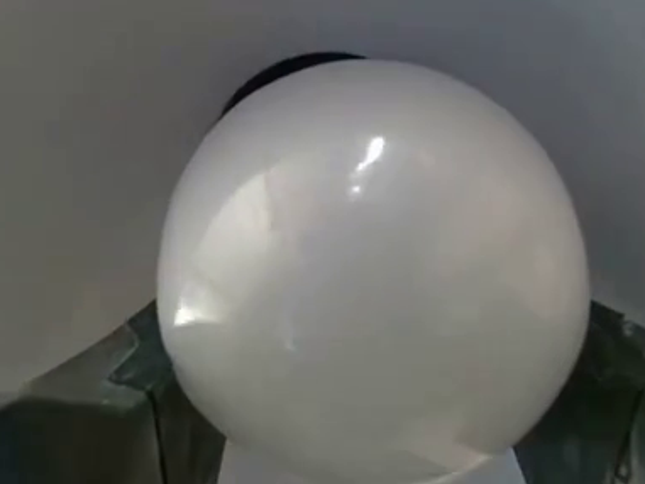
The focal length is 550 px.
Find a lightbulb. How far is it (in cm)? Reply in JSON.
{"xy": [371, 276], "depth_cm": 6.0}
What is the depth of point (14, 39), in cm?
7.4
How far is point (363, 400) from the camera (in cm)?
6.1
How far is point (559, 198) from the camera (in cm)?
6.9
